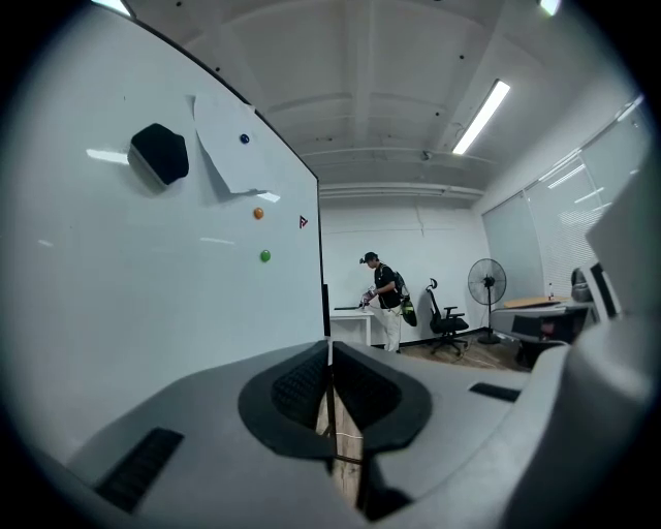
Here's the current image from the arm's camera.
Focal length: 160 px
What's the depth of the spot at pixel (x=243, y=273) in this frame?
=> The spot at pixel (x=243, y=273) sits about 0.34 m away.
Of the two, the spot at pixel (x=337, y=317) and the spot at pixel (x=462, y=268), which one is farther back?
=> I think the spot at pixel (x=462, y=268).
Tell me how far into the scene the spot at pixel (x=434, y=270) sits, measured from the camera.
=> About 2.64 m from the camera.
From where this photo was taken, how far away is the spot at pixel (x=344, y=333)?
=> I'd say 2.70 m.
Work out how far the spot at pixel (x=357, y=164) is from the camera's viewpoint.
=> Around 2.77 m.
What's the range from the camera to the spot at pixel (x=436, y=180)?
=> 2.63 m, roughly.
